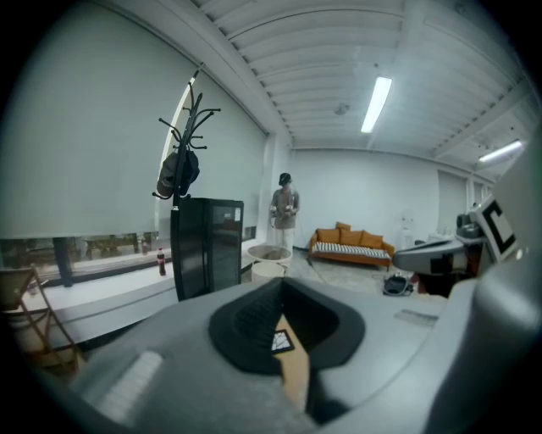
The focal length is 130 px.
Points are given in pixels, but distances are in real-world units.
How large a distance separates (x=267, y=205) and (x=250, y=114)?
1.521 metres

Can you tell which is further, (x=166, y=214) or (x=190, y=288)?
(x=166, y=214)

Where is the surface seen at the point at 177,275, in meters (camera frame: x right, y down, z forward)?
(-0.579, 0.361, 0.604)

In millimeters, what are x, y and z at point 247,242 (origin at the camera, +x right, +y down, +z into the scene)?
(-475, 480, 2124)

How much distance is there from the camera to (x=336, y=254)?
7.049ft

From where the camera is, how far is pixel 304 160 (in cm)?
290.1

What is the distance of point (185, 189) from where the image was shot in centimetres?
61.1

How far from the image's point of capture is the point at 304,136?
2622mm

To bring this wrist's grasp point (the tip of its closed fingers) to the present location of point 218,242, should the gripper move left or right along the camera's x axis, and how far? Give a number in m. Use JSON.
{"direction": "left", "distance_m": 0.390}

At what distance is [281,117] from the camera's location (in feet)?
6.751

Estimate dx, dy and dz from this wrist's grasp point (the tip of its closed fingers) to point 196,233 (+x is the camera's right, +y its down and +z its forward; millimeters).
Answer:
(-508, 72, 624)

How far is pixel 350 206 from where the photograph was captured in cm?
256.5

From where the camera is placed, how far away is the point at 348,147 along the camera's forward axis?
2.420 meters

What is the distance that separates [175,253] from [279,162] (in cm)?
226.7

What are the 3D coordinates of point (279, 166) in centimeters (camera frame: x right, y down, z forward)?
(6.6, -92.5, 241.5)

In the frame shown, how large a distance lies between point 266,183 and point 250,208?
0.547 meters

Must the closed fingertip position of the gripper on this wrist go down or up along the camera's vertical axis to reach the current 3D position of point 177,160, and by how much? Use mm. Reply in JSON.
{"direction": "up", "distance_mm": 346}

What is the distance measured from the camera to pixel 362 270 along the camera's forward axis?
1.935 metres

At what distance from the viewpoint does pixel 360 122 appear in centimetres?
177.8

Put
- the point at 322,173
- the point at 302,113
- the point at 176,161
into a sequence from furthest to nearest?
1. the point at 322,173
2. the point at 302,113
3. the point at 176,161

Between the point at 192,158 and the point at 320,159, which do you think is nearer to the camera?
the point at 192,158

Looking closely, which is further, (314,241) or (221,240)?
(314,241)

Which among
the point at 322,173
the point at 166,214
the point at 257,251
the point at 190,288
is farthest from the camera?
the point at 322,173

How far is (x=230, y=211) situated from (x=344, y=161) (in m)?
2.783

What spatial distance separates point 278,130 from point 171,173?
218.6 centimetres

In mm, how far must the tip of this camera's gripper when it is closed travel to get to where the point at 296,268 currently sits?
2156

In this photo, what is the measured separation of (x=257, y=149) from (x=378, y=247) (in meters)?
2.939
